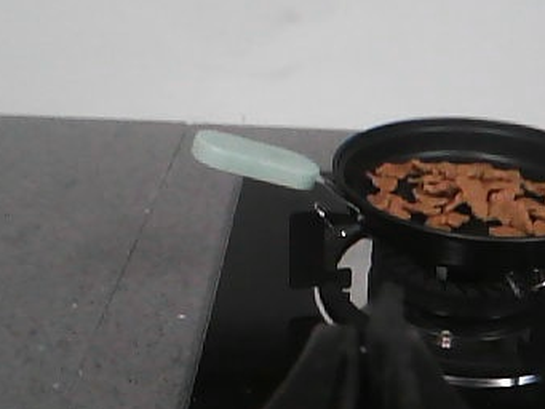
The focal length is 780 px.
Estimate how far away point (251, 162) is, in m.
0.382
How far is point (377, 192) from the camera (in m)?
0.459
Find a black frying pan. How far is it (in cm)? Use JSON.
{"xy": [480, 192], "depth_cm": 44.3}
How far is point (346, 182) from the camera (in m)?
0.435
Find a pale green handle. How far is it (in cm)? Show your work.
Position in the image: (256, 158)
Edges: (192, 143), (321, 177)
Size in the image = √((321 − 192)² + (177 − 143)²) = 133 px
Actual size ≈ 6.6 cm
Distance from the camera = focal length × actual size / size in the image = 780 × 6.6 / 133 = 38.7 cm
